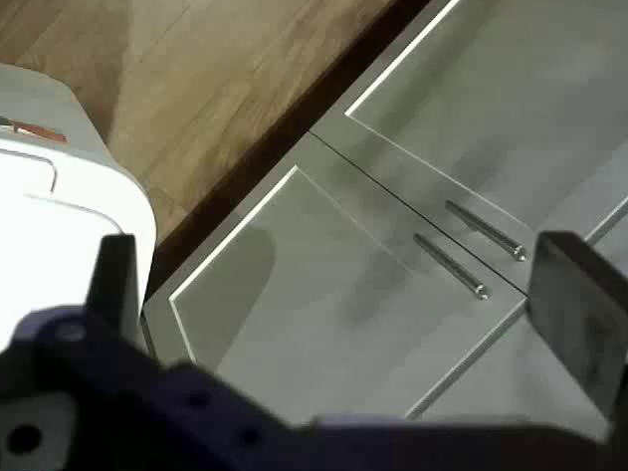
(1) Could you estimate how far the point at (229, 65) is from the camera?
[A] 1259 mm
[B] 531 mm
[C] 1937 mm
[D] 818 mm
Solution: [A]
(2) Is it the point at (383, 193) or the point at (398, 343) that's farther from the camera?
[A] the point at (398, 343)
[B] the point at (383, 193)
Solution: [B]
(3) In this picture, how far from the camera is the point at (232, 365)?
[A] 967 mm
[B] 1866 mm
[C] 501 mm
Solution: [A]
(4) From the camera, how far is the point at (257, 218)?
[A] 1871 mm
[B] 4878 mm
[C] 1159 mm
[D] 3021 mm
Solution: [C]
(5) What's the depth of the point at (282, 64) in this frame?
[A] 645 mm
[B] 322 mm
[C] 1292 mm
[D] 161 mm
Solution: [C]
(6) How far is the point at (319, 362) away from the point at (282, 64)?
[A] 2919 mm
[B] 629 mm
[C] 292 mm
[D] 1355 mm
Solution: [B]
(7) Distance of the point at (383, 193) relative to the point at (232, 365)?
[A] 300 mm
[B] 124 mm
[C] 80 mm
[D] 193 mm
Solution: [A]
(8) Find out if the point at (319, 362) is farther than 600 mm from the camera
[A] No
[B] Yes
Solution: [B]
